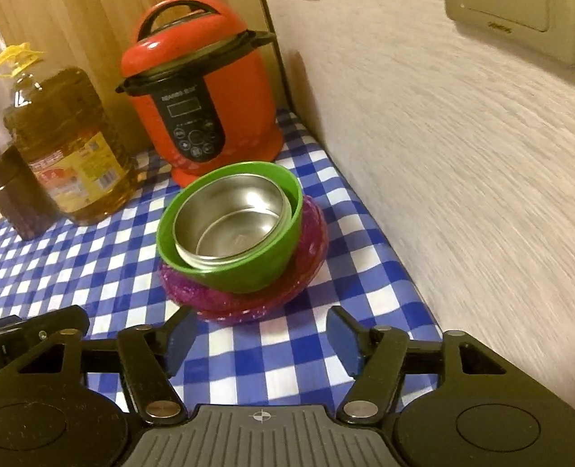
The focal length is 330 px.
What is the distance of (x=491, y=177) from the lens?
0.162 metres

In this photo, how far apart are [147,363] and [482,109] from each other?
7.26 inches

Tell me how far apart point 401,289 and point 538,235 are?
193 millimetres

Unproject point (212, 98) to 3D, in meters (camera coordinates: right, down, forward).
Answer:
(-0.096, -0.179, 0.413)

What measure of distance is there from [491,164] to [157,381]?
0.599 ft

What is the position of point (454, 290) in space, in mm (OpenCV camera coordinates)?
(135, 46, 246)

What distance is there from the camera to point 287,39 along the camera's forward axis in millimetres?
502

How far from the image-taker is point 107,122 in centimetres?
50.2

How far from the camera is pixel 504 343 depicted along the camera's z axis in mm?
183

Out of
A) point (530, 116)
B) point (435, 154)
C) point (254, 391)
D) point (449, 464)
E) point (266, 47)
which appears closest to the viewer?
point (449, 464)

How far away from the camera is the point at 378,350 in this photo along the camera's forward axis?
0.083 metres

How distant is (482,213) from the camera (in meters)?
0.182

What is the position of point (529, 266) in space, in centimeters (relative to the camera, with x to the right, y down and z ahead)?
(13.1, 1.8, 14.6)

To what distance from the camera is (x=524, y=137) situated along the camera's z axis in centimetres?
12.5

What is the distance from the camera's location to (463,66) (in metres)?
0.148

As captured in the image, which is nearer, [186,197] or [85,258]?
[186,197]

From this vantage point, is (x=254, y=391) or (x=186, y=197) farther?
(x=186, y=197)

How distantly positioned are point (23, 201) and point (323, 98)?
1.965ft

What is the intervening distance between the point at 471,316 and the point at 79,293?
48.6 centimetres

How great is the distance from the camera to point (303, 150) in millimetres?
541

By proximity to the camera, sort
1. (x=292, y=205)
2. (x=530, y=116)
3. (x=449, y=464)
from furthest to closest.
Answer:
(x=292, y=205) > (x=530, y=116) > (x=449, y=464)

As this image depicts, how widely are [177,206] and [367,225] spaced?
21.8 centimetres

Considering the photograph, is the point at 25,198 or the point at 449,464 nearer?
the point at 449,464
